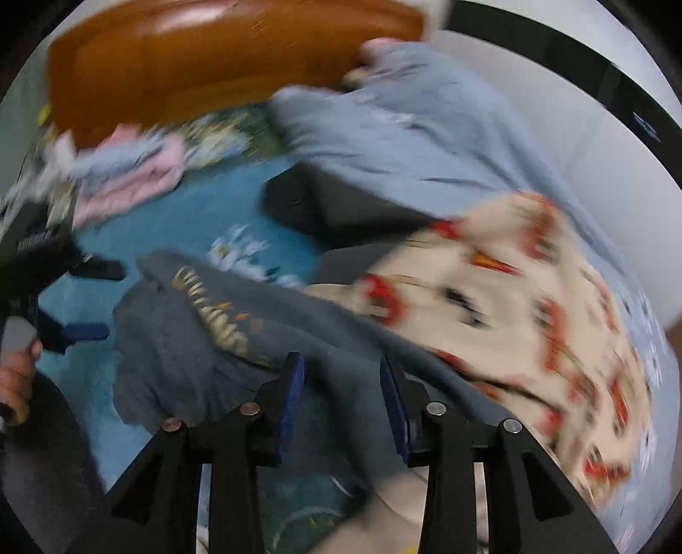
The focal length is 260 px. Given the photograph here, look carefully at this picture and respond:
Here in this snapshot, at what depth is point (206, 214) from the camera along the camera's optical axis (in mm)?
440

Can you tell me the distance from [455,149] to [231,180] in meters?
0.61

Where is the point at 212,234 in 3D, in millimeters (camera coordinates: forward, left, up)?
(413, 227, 97)

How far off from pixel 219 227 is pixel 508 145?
32.30 inches

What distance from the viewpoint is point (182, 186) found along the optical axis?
486 millimetres

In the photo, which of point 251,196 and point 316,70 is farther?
point 316,70

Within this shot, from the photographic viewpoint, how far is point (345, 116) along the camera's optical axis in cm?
47.0

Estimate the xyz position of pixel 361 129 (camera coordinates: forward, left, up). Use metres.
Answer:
(0.473, -0.040, 0.335)

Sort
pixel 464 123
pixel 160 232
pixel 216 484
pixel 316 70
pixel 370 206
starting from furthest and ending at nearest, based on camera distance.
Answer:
pixel 316 70 → pixel 464 123 → pixel 160 232 → pixel 370 206 → pixel 216 484

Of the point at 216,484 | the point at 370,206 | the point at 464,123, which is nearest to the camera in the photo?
the point at 216,484

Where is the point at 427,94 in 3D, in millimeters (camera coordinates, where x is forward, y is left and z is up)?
(607, -260, 596)

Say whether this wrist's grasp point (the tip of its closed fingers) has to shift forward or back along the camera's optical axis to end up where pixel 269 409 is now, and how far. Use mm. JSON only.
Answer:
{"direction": "back", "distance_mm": 57}

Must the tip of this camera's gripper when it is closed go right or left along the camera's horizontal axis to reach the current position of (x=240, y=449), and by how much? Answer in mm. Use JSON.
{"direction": "left", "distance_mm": 27}

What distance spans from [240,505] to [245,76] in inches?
44.51

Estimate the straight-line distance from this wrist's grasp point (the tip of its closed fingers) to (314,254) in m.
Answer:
0.30

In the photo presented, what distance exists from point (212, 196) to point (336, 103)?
1.093 ft

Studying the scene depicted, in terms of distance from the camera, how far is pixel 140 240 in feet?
1.26

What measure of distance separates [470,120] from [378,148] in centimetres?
39.2

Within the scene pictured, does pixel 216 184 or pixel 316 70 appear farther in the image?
pixel 316 70

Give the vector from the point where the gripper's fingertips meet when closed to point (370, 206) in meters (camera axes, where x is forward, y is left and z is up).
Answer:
(0.195, -0.035, 0.144)

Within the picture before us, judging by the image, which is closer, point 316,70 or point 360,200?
point 360,200

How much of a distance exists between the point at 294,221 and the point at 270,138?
1.482ft

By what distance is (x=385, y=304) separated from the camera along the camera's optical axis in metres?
0.21

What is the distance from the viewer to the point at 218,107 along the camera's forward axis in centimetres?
73.0

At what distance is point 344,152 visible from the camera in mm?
470

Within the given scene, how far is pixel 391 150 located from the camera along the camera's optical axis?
48.0 centimetres

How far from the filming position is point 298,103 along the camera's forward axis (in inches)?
19.47
